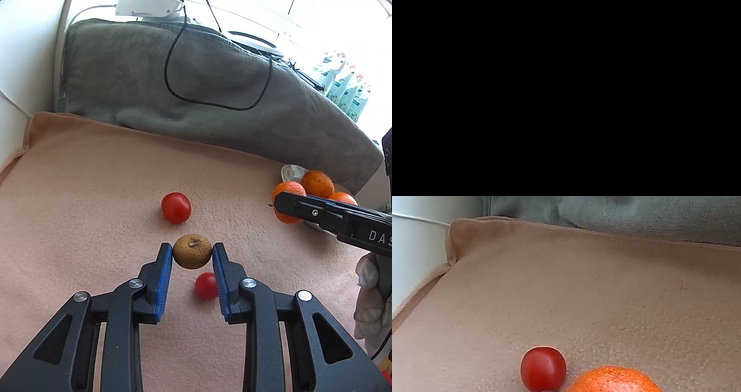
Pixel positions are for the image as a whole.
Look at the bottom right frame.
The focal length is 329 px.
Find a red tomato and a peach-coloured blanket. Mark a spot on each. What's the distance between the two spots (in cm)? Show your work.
Red tomato: pixel (542, 369), depth ≈ 20.9 cm
Peach-coloured blanket: pixel (661, 313), depth ≈ 23.6 cm
Offset across the image ≈ 8.9 cm
Depth offset = 23.6 - 20.9 = 2.7 cm
Straight-line distance = sqrt(offset across the image^2 + depth offset^2) = sqrt(8.9^2 + 2.7^2) = 9.3 cm
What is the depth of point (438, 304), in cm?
34.0
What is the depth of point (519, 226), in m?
0.357
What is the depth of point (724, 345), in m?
0.203
